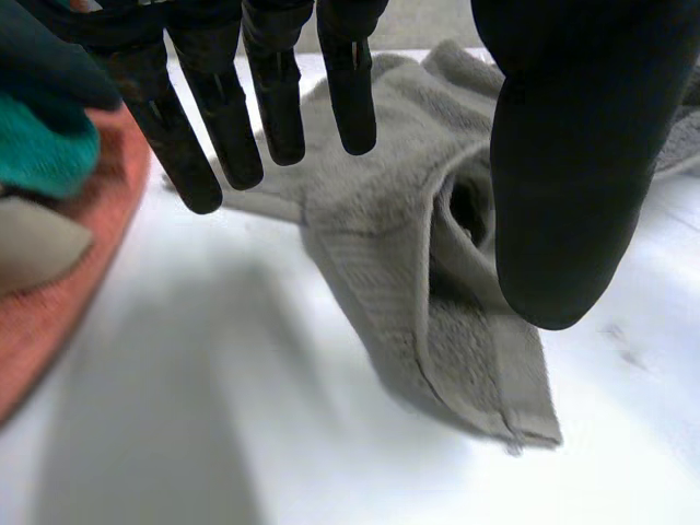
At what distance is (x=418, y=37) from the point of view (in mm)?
782

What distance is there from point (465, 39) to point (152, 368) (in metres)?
0.847

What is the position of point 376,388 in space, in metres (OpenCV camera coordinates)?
(0.013, 0.064, 0.223)

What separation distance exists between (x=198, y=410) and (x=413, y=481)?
105mm

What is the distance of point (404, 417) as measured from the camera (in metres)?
0.214

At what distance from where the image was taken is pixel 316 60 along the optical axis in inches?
26.77

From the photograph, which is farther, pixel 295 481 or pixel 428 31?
pixel 428 31

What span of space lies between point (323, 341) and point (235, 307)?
5.4cm

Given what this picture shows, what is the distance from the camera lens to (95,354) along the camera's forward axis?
0.213 metres

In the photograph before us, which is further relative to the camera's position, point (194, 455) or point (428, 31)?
point (428, 31)

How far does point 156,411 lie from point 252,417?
0.143 feet

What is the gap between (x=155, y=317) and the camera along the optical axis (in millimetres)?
234

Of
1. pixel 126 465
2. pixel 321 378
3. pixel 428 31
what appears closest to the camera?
pixel 126 465

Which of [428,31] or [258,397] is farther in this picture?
[428,31]

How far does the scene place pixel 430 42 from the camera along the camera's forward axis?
0.795 metres

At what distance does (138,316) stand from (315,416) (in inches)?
4.36

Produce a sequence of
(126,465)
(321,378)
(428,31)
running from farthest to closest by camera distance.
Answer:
(428,31), (321,378), (126,465)

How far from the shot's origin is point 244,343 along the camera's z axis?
0.757ft

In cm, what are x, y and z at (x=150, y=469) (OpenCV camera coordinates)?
(-8.5, 8.6, 18.1)

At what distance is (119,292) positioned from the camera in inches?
9.46

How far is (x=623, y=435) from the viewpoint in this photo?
219 millimetres

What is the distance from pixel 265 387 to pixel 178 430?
0.043 meters

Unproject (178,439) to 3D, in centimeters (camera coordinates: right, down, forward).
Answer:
(-7.7, 7.8, 19.1)
